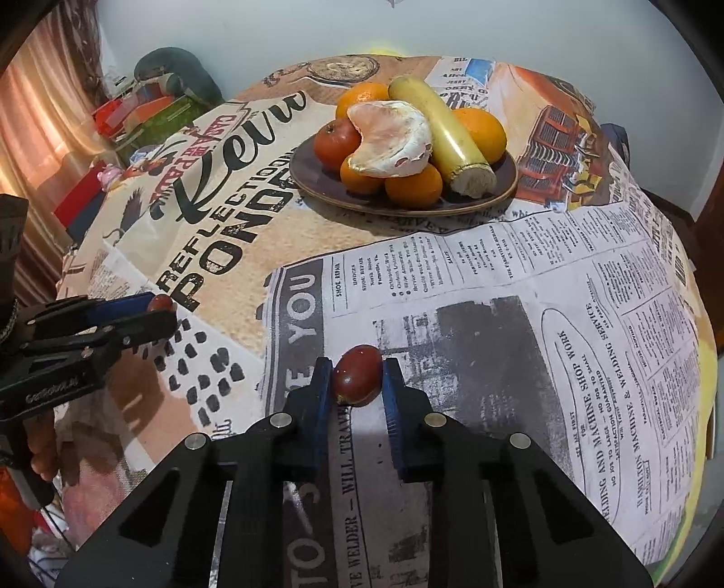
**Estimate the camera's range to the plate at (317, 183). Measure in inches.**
7.8 in

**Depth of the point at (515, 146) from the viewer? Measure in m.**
0.212 m

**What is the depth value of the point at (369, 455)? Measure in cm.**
10.4 cm

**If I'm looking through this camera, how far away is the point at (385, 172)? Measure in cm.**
13.1 cm

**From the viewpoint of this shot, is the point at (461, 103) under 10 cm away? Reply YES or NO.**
NO

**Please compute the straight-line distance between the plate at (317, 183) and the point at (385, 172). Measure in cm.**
8.2 cm

